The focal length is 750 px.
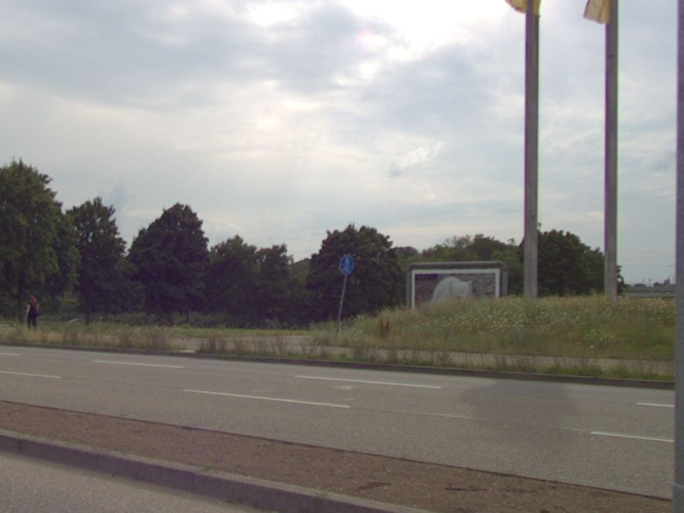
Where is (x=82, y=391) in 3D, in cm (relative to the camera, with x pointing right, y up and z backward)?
(-426, -218, -1189)

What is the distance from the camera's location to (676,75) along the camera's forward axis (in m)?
4.59

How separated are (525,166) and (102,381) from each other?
69.7 feet

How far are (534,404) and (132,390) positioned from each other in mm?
6159

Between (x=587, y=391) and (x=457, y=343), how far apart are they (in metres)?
7.85

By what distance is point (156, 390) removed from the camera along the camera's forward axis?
1234 centimetres

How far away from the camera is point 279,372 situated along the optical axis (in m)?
17.5

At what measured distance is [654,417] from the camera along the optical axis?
10775mm

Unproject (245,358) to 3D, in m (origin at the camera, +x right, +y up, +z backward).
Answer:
(-2.62, -2.67, -20.19)

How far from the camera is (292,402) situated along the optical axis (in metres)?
11.2

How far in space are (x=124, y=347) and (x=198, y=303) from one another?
55953 mm

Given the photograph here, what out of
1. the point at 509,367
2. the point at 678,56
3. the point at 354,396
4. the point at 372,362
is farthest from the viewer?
the point at 372,362

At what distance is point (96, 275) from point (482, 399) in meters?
62.3

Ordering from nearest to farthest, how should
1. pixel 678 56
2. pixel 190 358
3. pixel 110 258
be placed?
1. pixel 678 56
2. pixel 190 358
3. pixel 110 258

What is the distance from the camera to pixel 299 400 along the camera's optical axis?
37.5 feet

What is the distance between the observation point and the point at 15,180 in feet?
164

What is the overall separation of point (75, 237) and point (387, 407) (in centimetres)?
5597

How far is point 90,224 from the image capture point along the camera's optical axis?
2713 inches

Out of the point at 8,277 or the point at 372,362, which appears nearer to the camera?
the point at 372,362

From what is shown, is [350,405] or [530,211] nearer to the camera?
[350,405]

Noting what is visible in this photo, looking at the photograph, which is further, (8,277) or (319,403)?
(8,277)

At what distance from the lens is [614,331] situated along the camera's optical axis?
2439cm

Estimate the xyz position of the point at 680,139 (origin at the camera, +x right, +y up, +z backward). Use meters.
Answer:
(1.77, 0.61, -4.55)
